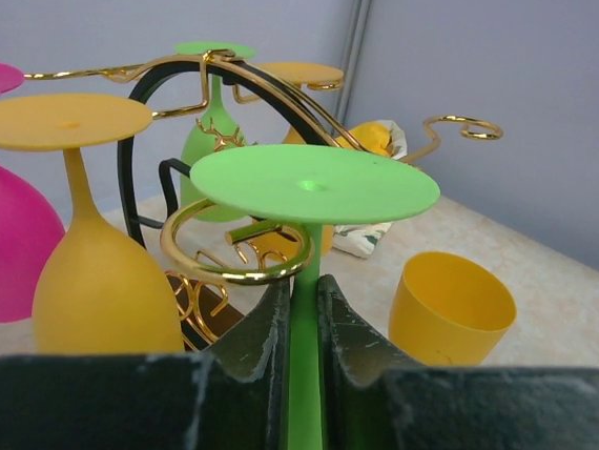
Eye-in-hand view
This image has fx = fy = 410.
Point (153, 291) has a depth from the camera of 232 mm.
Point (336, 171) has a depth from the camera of 133 mm.
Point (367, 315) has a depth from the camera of 492 mm.
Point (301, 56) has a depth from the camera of 780 mm.
